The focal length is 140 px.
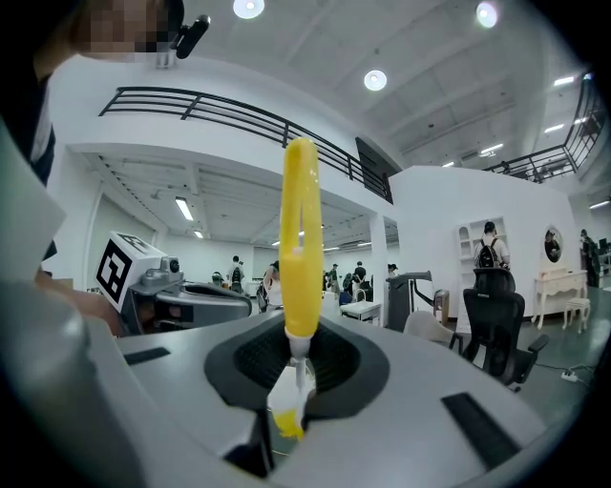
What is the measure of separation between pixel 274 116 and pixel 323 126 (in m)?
1.471

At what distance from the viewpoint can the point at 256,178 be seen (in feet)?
7.316

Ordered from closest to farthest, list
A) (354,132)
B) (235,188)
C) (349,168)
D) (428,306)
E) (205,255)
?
(428,306), (235,188), (349,168), (354,132), (205,255)

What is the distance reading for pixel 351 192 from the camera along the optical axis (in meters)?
2.467

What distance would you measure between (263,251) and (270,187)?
425.9cm

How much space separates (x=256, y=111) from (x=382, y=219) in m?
3.242

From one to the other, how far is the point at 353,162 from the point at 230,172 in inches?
106.86

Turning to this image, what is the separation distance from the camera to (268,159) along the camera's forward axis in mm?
1700

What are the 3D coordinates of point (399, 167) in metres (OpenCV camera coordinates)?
(3.724, -2.875, 4.651)

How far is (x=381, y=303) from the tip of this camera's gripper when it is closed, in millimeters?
3099

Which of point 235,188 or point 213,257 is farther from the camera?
point 213,257

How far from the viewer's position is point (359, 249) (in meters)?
5.879

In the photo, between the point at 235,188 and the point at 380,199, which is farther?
the point at 380,199

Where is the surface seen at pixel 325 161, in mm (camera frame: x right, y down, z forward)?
(404, -1508, 2516)

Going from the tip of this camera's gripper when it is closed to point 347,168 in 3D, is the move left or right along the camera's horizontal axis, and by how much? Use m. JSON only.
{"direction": "right", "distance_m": 0.958}

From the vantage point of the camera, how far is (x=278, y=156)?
178.0 cm

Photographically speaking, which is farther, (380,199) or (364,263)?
(364,263)

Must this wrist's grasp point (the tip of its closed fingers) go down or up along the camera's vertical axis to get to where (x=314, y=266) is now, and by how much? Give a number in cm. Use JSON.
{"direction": "up", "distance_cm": 4.0}

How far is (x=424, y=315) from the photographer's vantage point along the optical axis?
0.999 meters

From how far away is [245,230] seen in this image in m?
4.945

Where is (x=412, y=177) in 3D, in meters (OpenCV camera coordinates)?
(2.760, -1.604, 2.968)

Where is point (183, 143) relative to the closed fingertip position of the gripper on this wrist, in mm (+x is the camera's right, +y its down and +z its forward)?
(-1351, -1162, 1055)

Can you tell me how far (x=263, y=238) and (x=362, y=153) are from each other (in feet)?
17.723

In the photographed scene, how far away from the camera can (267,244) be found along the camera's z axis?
6019mm

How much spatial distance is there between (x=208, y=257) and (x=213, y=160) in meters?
5.104

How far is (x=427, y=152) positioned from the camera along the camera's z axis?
464.2cm

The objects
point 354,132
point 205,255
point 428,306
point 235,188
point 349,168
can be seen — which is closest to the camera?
point 428,306
